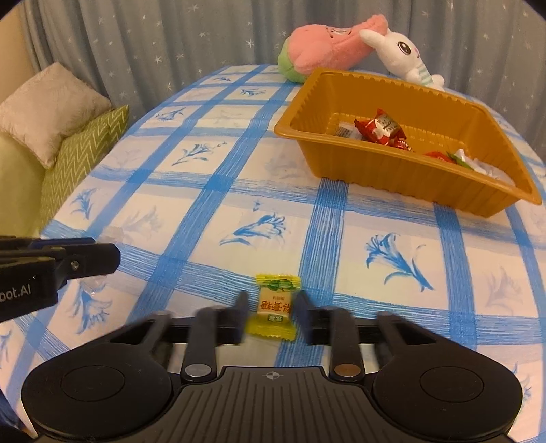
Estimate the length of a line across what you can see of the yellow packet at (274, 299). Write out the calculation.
Physical size: about 3.8 cm
Opposite edges: (269, 337), (279, 274)
Size in pixels = sqrt((279 - 269)^2 + (337 - 274)^2) = 64 px
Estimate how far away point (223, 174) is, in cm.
26.6
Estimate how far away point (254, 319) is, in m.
0.140
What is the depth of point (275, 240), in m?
0.206
